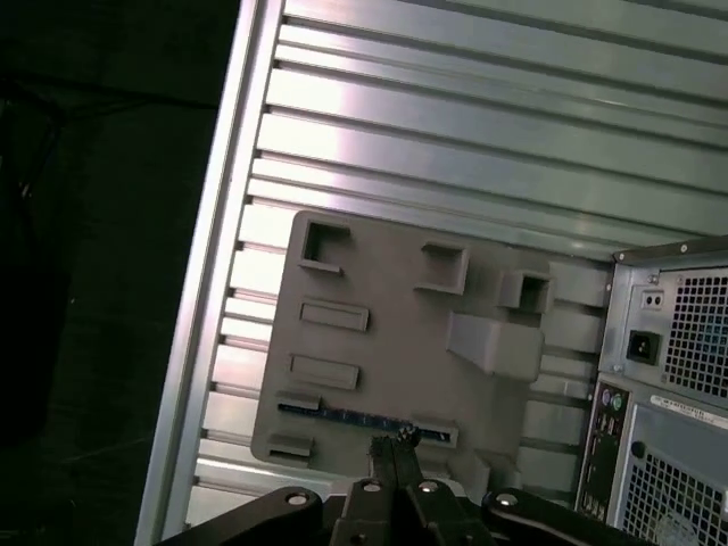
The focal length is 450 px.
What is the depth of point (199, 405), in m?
0.373
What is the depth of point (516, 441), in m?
0.372
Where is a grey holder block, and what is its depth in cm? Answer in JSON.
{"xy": [504, 349], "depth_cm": 23.4}
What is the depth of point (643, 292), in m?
0.356
